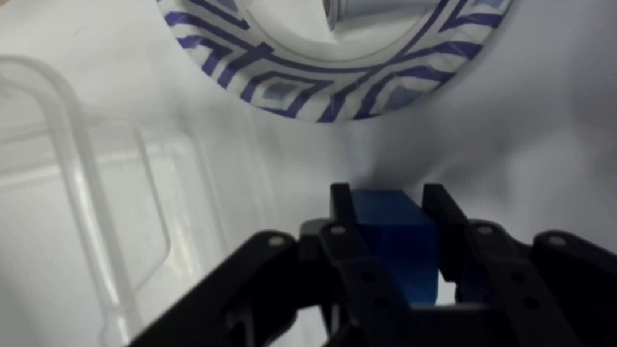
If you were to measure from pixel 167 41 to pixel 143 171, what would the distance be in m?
0.068

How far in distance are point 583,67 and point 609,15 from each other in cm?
2.4

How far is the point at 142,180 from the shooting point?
22.2 centimetres

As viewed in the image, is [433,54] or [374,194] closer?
[433,54]

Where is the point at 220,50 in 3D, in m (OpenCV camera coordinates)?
(-0.036, -0.050, 0.170)

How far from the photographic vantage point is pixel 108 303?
0.237 metres

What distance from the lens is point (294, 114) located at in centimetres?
16.6

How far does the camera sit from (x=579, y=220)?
19.9 cm

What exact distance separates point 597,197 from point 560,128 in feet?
0.122

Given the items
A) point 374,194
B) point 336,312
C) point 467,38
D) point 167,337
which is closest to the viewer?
point 167,337

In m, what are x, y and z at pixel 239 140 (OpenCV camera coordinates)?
(-0.035, -0.017, 0.212)

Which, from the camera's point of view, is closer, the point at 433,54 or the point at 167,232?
the point at 433,54

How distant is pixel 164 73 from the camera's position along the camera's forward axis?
21.1cm

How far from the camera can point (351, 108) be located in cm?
16.1

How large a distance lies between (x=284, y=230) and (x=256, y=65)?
8.6 centimetres

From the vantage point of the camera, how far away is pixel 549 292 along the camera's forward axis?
9.3 cm

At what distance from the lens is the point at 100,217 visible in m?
0.229

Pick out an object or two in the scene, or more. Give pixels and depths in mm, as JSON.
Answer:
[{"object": "blue block", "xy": [400, 233], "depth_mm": 144}]
